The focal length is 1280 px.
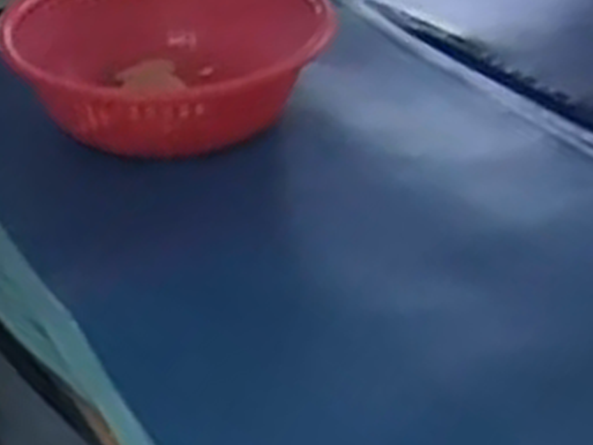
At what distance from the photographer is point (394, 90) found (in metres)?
1.461

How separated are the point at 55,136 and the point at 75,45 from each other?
0.111 m

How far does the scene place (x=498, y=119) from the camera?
4.649 feet

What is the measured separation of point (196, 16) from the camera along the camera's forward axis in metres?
1.514

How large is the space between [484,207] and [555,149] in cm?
14.3

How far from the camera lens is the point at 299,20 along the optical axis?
1.461m

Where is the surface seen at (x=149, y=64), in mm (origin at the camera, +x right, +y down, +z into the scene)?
(-171, -184, 1476)

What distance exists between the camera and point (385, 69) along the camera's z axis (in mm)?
1504

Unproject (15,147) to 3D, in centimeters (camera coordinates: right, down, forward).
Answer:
(-32.5, -8.7, 145.2)

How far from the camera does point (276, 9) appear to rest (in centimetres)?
148.7

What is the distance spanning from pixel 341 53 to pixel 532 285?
44.0 centimetres

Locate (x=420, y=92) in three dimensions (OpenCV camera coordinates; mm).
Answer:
(136, -146, 1469)

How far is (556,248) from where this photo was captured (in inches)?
48.15

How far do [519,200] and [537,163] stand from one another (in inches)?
2.87

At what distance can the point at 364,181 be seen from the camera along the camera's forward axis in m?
1.364

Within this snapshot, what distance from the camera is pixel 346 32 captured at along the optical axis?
157.9 cm
